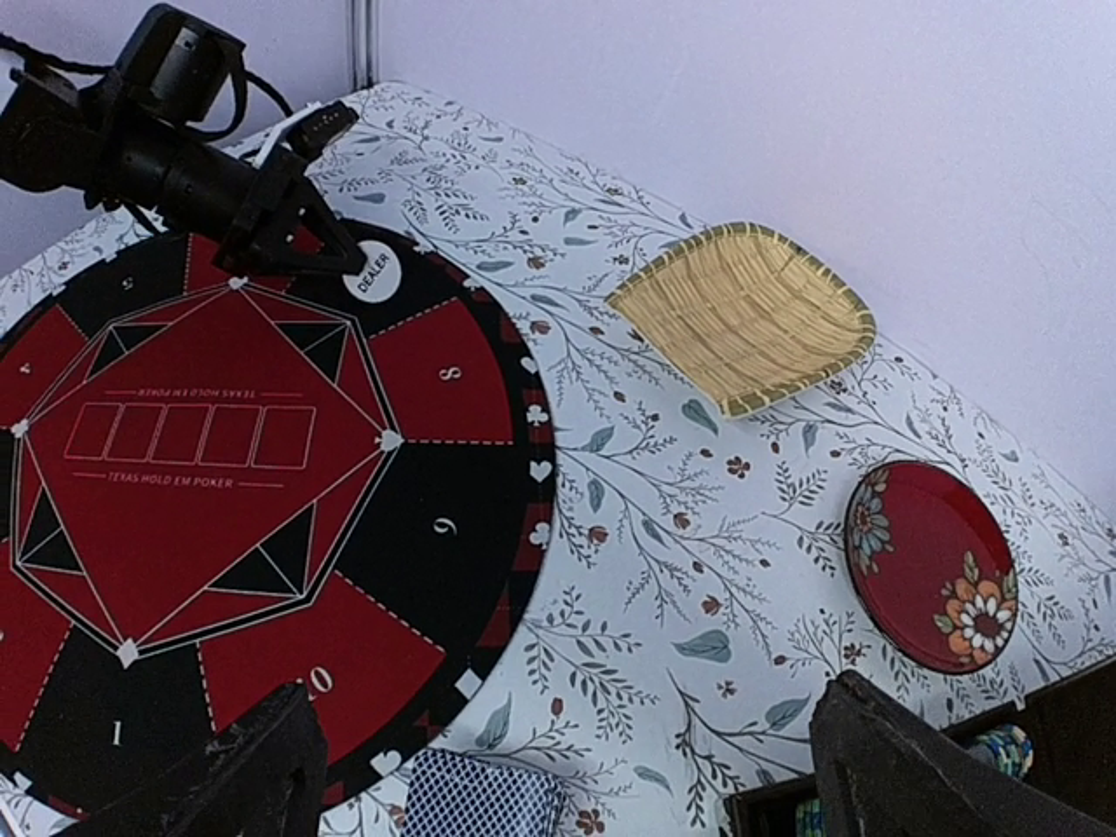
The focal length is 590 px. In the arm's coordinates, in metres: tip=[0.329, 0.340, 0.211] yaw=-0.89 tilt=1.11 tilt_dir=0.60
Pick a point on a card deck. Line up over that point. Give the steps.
Card deck: at (485, 802)
Spot straight below the gripper: (516, 773)
Error right in the image ≈ -0.014 m
Error up in the image ≈ -0.014 m
Image right, in the arm's axes = (cos(yaw), sin(yaw)) = (cos(-0.89), sin(-0.89)) = (0.629, -0.777)
Image up, in the arm's axes = (-sin(yaw), cos(yaw)) = (0.777, 0.629)
Move = error right × image right + error up × image up = -0.014 × (0.629, -0.777) + (-0.014) × (0.777, 0.629) = (-0.020, 0.002) m
New position = tip + move = (0.329, 0.340) + (-0.020, 0.002) = (0.309, 0.342) m
Length of the move = √((-0.020)² + 0.002²) = 0.02010 m
Already lined up (within 0.02 m)? 0.02010 ≥ 0.02, so no
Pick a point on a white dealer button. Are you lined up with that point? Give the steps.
White dealer button: at (370, 274)
Spot straight below the gripper: (516, 773)
Error right in the image ≈ -0.119 m
Error up in the image ≈ 0.337 m
Image right, in the arm's axes = (cos(yaw), sin(yaw)) = (cos(-0.89), sin(-0.89)) = (0.629, -0.777)
Image up, in the arm's axes = (-sin(yaw), cos(yaw)) = (0.777, 0.629)
Move = error right × image right + error up × image up = -0.119 × (0.629, -0.777) + 0.337 × (0.777, 0.629) = (0.187, 0.304) m
New position = tip + move = (0.329, 0.340) + (0.187, 0.304) = (0.516, 0.644) m
Length of the move = √(0.187² + 0.304²) = 0.357 m
Lined up (within 0.02 m)? 0.357 ≥ 0.02, so no
